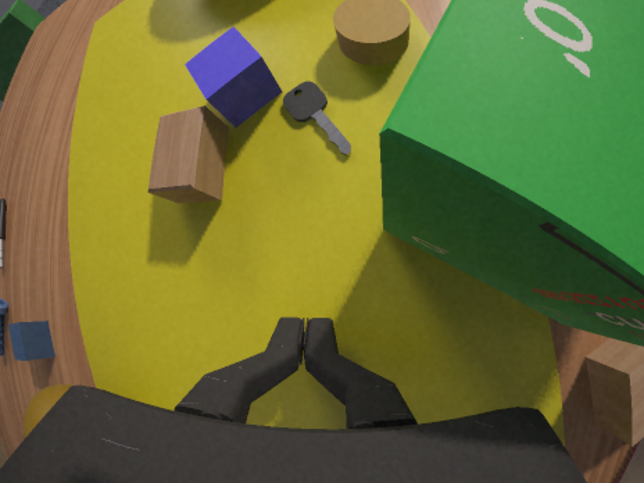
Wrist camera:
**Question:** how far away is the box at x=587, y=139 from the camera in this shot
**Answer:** 2.7 centimeters

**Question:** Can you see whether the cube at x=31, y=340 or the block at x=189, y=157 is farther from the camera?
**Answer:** The cube

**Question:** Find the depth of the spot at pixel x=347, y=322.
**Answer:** 12.4 centimeters

